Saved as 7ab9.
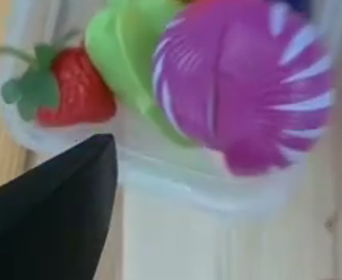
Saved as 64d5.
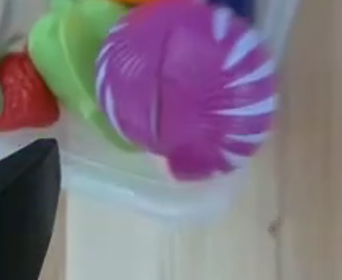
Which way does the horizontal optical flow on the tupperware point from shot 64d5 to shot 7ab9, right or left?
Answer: right
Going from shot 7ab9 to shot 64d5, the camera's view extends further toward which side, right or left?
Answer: right
